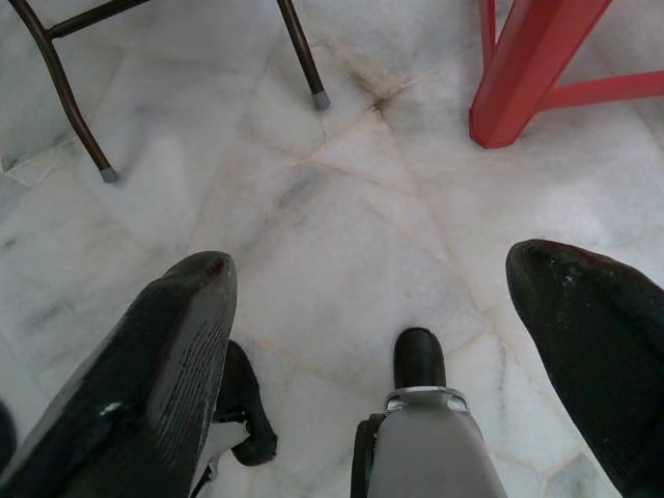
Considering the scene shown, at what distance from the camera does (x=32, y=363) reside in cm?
75.1

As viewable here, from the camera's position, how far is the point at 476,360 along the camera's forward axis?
597mm

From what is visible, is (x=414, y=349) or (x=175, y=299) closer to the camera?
(x=175, y=299)

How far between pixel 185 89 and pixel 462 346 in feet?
2.127

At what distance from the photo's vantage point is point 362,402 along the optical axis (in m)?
0.619

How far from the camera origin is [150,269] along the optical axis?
28.46 inches

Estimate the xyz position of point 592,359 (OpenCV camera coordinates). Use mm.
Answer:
(45, 19, 73)

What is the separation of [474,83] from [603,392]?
26.58 inches

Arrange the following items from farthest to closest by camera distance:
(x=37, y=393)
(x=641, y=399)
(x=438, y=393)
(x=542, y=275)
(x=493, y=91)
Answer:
(x=37, y=393) → (x=493, y=91) → (x=438, y=393) → (x=542, y=275) → (x=641, y=399)

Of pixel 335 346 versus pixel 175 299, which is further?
pixel 335 346

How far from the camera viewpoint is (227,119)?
737mm

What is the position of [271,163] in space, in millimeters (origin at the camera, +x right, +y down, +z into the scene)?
(-102, -144, 706)

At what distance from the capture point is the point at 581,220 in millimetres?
602

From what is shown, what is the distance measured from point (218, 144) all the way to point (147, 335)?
2.356 feet

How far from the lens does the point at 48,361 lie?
744 mm

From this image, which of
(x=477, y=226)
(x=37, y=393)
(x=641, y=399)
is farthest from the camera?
(x=37, y=393)

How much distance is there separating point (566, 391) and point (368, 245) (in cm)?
57.1

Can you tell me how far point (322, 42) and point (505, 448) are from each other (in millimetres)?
690

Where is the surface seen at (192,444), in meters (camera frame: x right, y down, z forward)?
(-0.023, 0.032, 0.070)

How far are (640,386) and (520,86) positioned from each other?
496 millimetres

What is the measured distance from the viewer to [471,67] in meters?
0.662

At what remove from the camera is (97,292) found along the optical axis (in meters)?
0.739

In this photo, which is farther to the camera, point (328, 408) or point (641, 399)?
point (328, 408)
